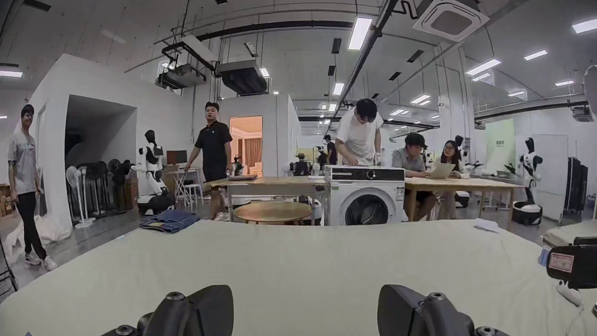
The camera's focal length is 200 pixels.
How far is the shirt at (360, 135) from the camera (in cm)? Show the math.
Real size ≈ 37.2 cm
Edges: (338, 129), (374, 139)
Size in pixels = √((374 - 338)² + (139 - 129)²) = 37 px
Depth = focal length × real size / size in pixels = 200 × 37.2 / 37 = 201.1 cm
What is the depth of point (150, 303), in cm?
33.9
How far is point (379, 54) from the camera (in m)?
6.20
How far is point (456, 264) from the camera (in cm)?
51.6
